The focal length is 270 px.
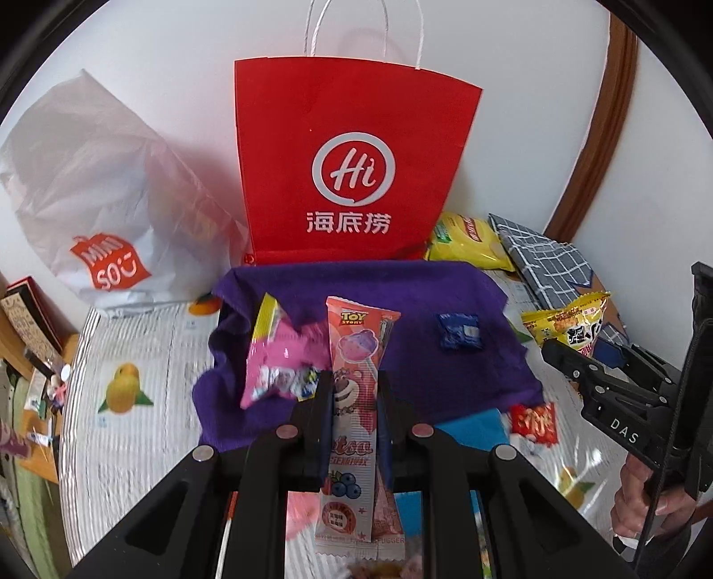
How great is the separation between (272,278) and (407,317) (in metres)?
0.171

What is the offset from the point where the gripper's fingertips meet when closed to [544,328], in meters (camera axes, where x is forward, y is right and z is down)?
(0.024, 0.133, -0.022)

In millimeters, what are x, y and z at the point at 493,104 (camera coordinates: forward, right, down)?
(306, 230, -334)

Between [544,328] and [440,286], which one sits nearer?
[544,328]

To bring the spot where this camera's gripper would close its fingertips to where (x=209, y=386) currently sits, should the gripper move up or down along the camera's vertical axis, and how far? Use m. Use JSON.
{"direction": "down", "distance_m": 0.032}

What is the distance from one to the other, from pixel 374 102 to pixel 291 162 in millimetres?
97

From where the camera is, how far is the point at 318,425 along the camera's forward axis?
78mm

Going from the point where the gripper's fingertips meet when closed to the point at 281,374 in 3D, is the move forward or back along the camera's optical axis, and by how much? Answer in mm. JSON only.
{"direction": "forward", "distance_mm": 79}

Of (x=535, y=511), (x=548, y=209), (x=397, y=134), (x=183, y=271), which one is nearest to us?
(x=535, y=511)

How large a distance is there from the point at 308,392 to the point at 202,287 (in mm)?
188

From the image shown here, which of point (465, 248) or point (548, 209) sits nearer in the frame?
point (465, 248)

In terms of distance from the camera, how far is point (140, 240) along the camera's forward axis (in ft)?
0.661

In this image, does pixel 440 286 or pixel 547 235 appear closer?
pixel 440 286

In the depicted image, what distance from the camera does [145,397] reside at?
0.224 meters

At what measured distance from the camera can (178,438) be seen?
0.207 metres

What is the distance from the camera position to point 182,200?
228 millimetres

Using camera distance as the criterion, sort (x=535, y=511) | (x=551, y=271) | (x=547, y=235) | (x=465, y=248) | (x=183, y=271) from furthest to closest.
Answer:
(x=547, y=235)
(x=551, y=271)
(x=465, y=248)
(x=183, y=271)
(x=535, y=511)

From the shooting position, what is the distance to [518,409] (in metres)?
0.253

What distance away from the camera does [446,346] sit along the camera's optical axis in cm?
30.3

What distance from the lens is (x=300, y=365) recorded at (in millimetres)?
215

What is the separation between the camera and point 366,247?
32.9cm

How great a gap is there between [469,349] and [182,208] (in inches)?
14.07

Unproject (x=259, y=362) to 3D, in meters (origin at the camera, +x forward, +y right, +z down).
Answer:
(0.217, -0.078, 0.044)

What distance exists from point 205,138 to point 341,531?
40.6cm

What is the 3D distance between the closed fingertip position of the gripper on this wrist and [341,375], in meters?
0.024

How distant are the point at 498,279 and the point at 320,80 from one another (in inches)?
15.21

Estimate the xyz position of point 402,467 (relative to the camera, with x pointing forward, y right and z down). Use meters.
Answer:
(0.066, 0.014, 0.043)
